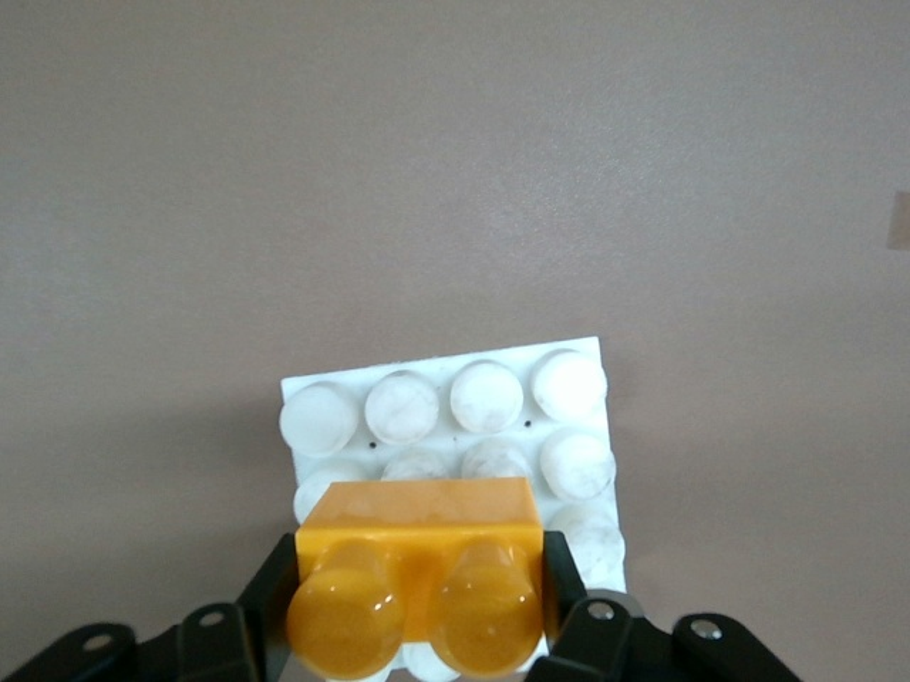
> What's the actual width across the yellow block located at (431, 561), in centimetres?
I'd estimate 5.7 centimetres.
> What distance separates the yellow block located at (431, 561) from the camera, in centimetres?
Approximately 13.6 centimetres.
